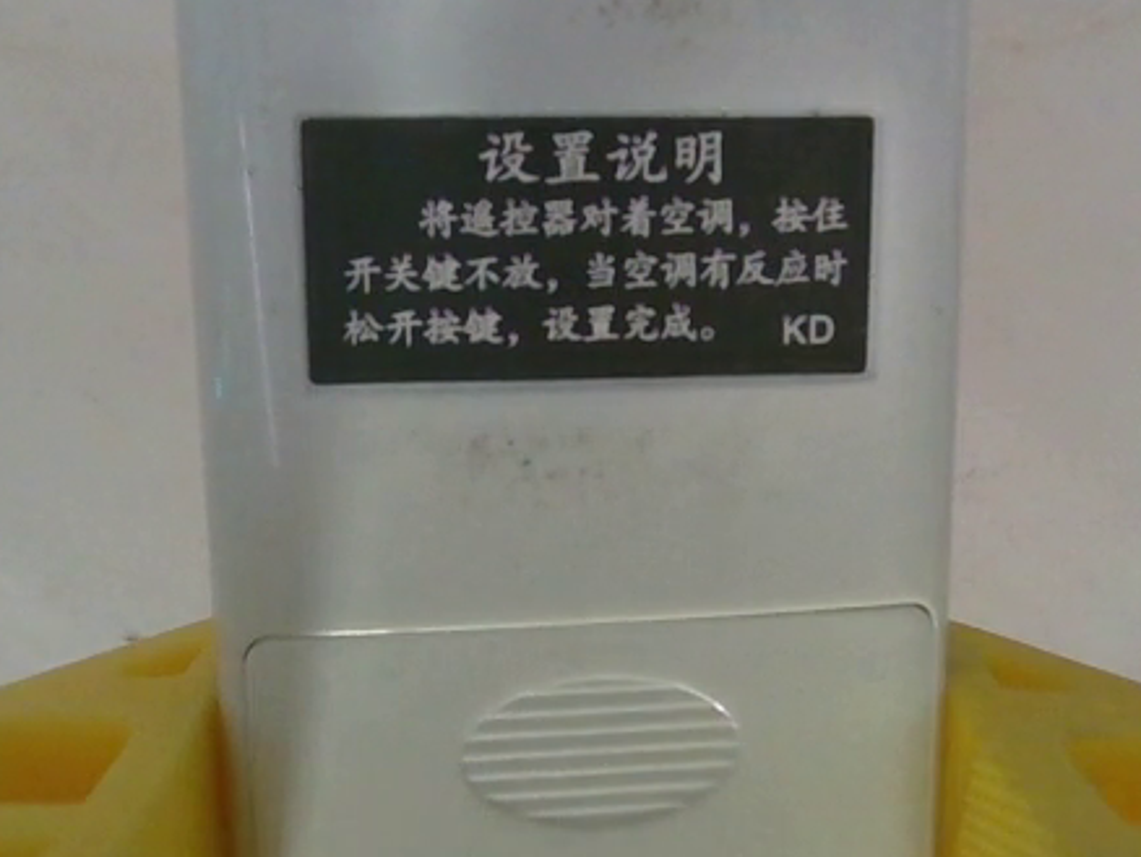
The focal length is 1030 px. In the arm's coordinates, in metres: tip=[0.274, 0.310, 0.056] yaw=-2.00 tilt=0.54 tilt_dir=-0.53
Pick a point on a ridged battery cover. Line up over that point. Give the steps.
Ridged battery cover: pixel (600, 748)
Going straight down, the gripper lands at: (595, 670)
Gap right in the image ≈ -0.002 m
Gap up in the image ≈ 0.001 m
Image right, in the arm's axes = (cos(yaw), sin(yaw)) = (cos(-2.00), sin(-2.00)) = (-0.416, -0.909)
Image up, in the arm's axes = (-sin(yaw), cos(yaw)) = (0.909, -0.416)
Move = gap right · image right + gap up · image up = -0.002 · (-0.416, -0.909) + 0.001 · (0.909, -0.416) = (0.002, 0.001) m
Goal = tip + move = (0.274, 0.310) + (0.002, 0.001) = (0.276, 0.311) m
Length of the move = √(0.002² + 0.001²) = 0.002 m
Lined up already (within 0.02 m)? 0.002 < 0.02, so yes
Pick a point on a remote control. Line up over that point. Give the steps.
Remote control: pixel (571, 199)
Going straight down, the gripper lands at: (595, 670)
Gap right in the image ≈ -0.004 m
Gap up in the image ≈ 0.039 m
Image right, in the arm's axes = (cos(yaw), sin(yaw)) = (cos(-2.00), sin(-2.00)) = (-0.416, -0.909)
Image up, in the arm's axes = (-sin(yaw), cos(yaw)) = (0.909, -0.416)
Move = gap right · image right + gap up · image up = -0.004 · (-0.416, -0.909) + 0.039 · (0.909, -0.416) = (0.037, -0.013) m
Goal = tip + move = (0.274, 0.310) + (0.037, -0.013) = (0.311, 0.297) m
Length of the move = √(0.037² + (-0.013)²) = 0.039 m
Lined up already (within 0.02 m)? 0.039 ≥ 0.02, so no
